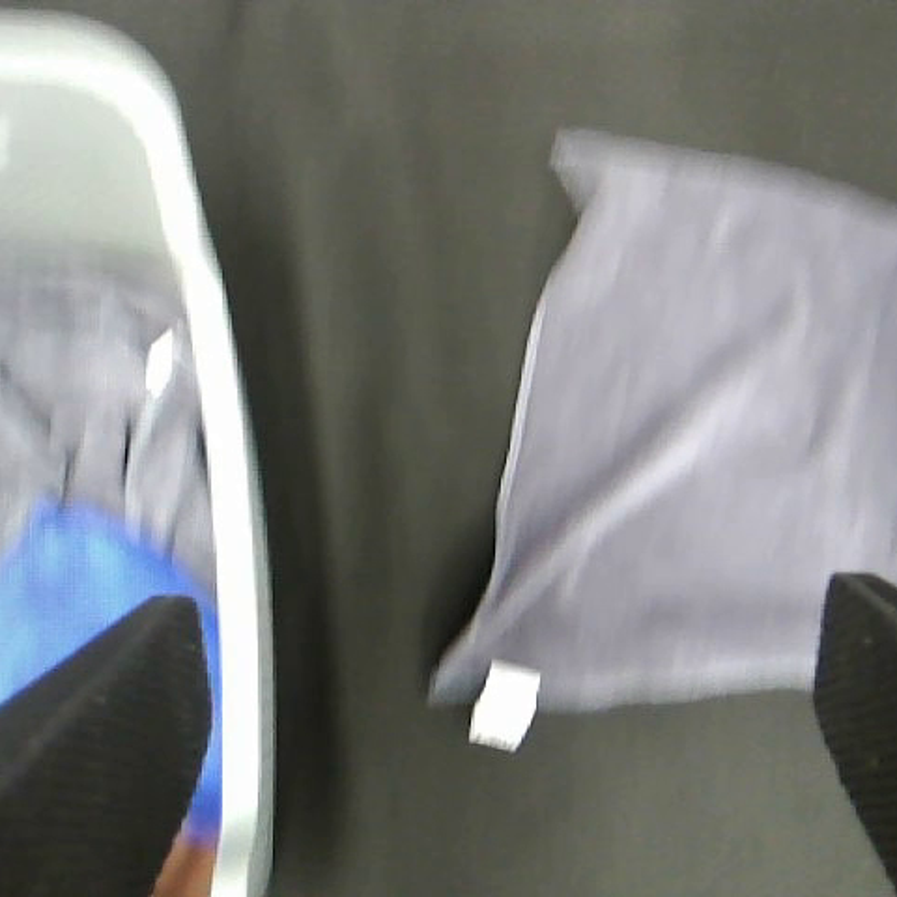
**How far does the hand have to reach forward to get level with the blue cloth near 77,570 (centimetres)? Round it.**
24 centimetres.

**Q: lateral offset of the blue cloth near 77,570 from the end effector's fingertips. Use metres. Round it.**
0.18 metres left.

